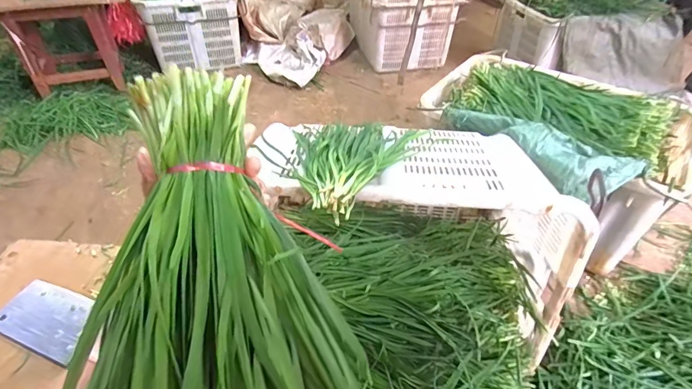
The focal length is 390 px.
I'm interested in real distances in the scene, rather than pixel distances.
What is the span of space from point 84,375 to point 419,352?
672 millimetres

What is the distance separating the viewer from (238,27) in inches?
80.96

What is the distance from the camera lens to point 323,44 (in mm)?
2160

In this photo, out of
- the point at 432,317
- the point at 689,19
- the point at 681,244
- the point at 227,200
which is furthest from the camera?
the point at 689,19

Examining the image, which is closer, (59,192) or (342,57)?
(59,192)

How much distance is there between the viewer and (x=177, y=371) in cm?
25.3

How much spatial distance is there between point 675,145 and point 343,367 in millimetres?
1270

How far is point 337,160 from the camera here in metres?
0.645

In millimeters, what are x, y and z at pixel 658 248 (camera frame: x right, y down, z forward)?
(976, 168, 1224)

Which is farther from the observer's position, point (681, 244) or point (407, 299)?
point (681, 244)

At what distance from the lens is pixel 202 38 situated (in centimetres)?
198.4

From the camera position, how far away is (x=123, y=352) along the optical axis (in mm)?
272

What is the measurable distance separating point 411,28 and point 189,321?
1.951 m

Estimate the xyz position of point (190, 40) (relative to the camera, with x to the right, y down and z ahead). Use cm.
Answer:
(-78.1, -77.6, 197.0)

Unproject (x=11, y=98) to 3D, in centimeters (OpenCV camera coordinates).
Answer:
(-150.1, -42.9, 175.6)

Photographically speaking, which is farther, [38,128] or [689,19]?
[689,19]

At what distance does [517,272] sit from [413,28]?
1474 millimetres

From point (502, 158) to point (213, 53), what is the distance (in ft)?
5.767

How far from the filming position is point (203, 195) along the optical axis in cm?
29.5

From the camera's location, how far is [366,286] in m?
0.884

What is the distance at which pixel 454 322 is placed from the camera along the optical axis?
81.8cm

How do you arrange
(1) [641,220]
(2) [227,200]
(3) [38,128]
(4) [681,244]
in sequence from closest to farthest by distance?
1. (2) [227,200]
2. (1) [641,220]
3. (4) [681,244]
4. (3) [38,128]

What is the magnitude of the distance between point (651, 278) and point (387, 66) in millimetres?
1540
